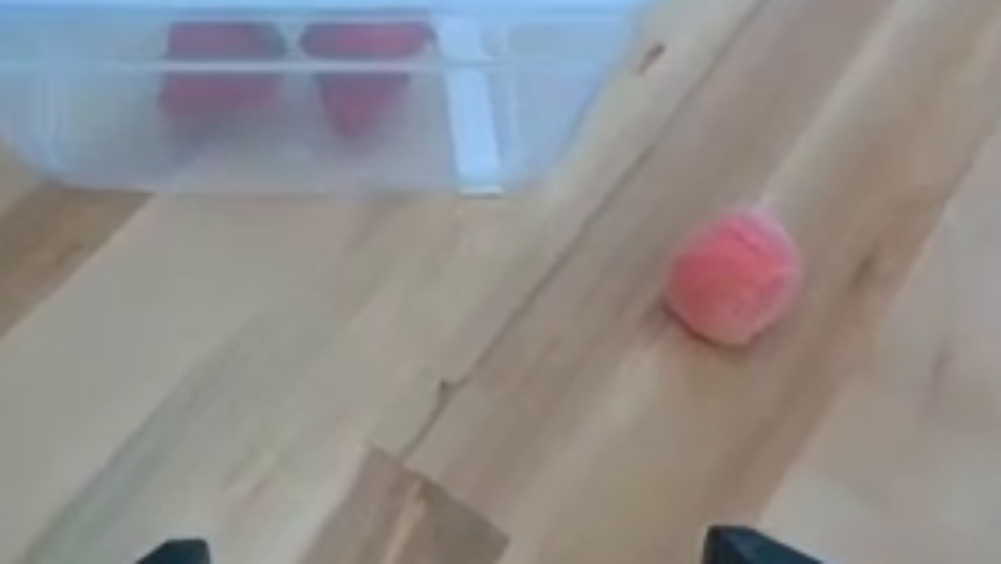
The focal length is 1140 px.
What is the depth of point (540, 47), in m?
0.25
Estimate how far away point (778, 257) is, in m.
0.28
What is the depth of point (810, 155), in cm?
32.3
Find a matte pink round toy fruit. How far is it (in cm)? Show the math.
Pixel: (736, 267)
Edge pixels: (686, 325), (782, 229)
Apparent size = sqrt((782 - 686)^2 + (325 - 229)^2) = 136 px
Physical size ≈ 3.3 cm
Distance = focal length * physical size / apparent size = 1140 * 3.3 / 136 = 27.7 cm
